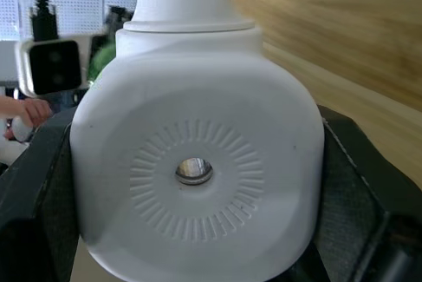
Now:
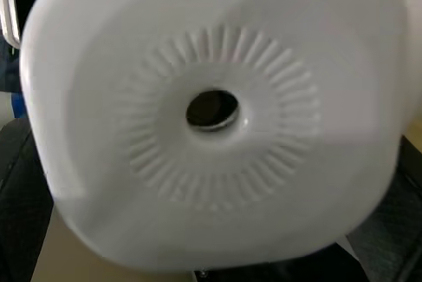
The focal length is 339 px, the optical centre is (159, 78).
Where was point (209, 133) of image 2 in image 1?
moved
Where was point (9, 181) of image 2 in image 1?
on the gripper
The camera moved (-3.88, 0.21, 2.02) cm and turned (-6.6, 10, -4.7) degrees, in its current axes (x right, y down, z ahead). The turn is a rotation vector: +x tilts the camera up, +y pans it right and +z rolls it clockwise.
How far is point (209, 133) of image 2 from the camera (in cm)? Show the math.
In image 1: it moved, so can't triangulate
Estimated depth ≈ 6.1 cm
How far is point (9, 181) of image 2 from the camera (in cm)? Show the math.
In image 1: it moves with the camera, so can't triangulate
Estimated depth ≈ 6.4 cm
